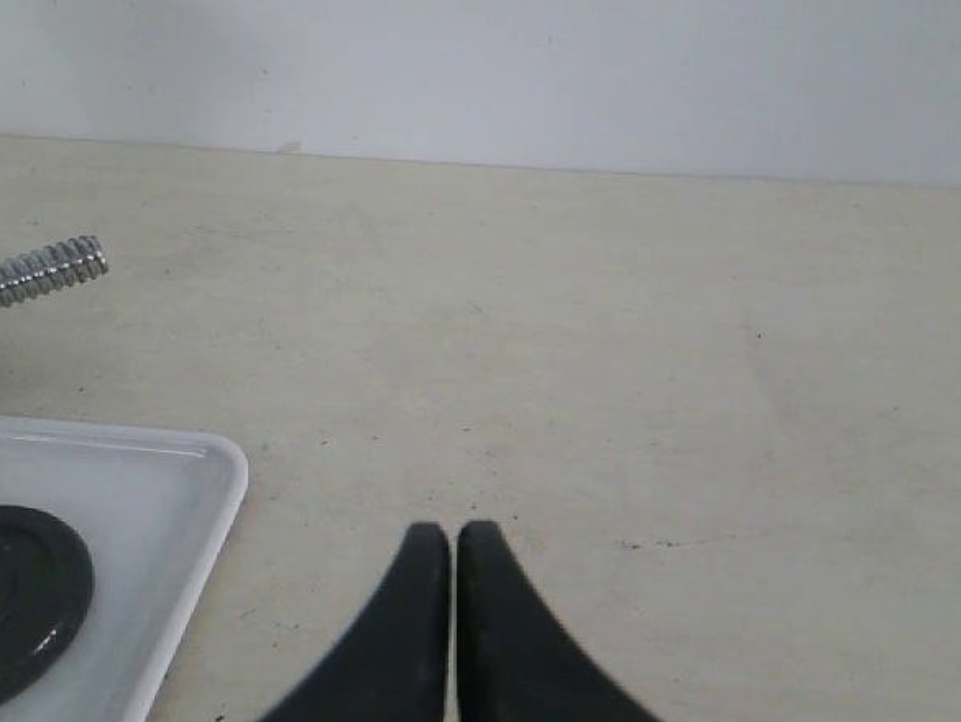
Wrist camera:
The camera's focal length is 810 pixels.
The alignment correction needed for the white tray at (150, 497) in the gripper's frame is 138 millimetres to the left and 113 millimetres down.
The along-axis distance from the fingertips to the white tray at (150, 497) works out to 221 millimetres.
